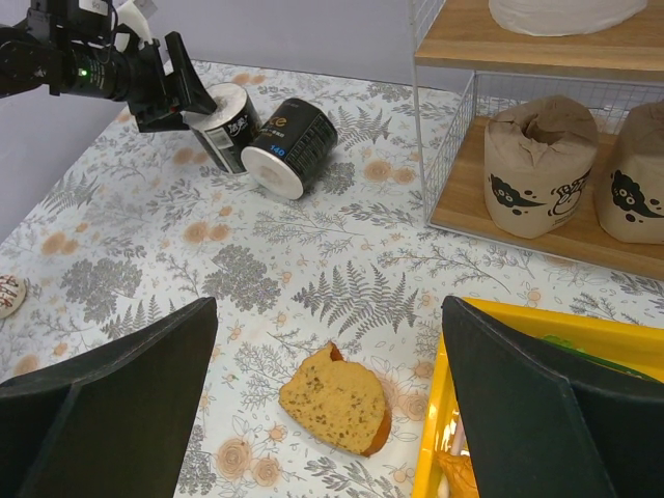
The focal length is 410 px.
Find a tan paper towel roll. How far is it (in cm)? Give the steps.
Position in the image: (541, 142)
Opposite edges: (541, 99), (541, 233)
Apparent span = 233 - 99 = 134 px
True span ≈ 14.3 cm
Depth = focal length × true span / apparent span = 410 × 14.3 / 134 = 43.8 cm
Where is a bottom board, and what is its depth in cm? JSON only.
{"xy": [582, 241], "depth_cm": 45.0}
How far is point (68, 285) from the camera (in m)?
0.63
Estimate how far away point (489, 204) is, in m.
0.48
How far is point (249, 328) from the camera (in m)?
0.52
